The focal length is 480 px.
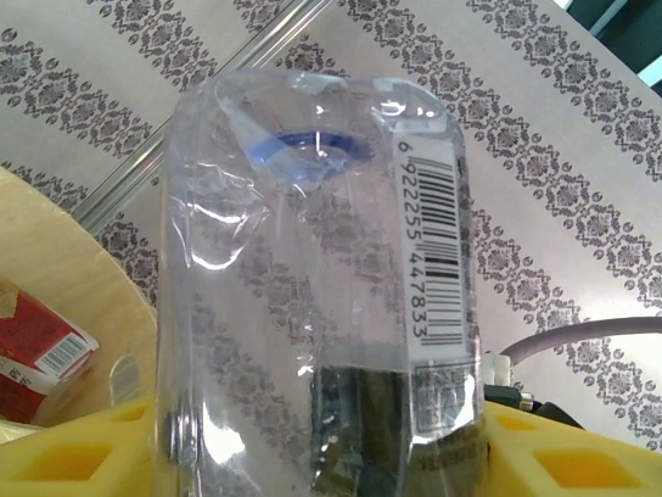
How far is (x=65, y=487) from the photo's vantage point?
0.059 metres

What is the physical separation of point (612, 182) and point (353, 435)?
744 mm

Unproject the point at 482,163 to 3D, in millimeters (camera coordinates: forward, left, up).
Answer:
(702, -221, 123)

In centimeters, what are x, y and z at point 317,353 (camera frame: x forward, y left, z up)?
(7.0, 0.2, -1.5)

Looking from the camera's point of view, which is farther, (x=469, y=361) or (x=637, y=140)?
(x=637, y=140)

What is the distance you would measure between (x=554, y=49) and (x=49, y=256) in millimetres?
709

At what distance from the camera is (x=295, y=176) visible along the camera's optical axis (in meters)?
0.077

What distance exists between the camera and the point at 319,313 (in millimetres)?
72

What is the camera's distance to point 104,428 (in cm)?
7.4

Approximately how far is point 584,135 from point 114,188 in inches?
27.71

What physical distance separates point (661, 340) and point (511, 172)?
308 mm

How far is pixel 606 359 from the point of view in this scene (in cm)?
67.0

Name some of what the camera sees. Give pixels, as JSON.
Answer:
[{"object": "clear bottle", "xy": [317, 314]}]

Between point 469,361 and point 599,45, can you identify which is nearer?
point 469,361

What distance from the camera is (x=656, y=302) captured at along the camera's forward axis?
2.204 feet

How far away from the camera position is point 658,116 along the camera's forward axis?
0.682 m

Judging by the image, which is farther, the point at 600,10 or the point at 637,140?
the point at 600,10

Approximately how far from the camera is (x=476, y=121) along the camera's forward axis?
2.317ft
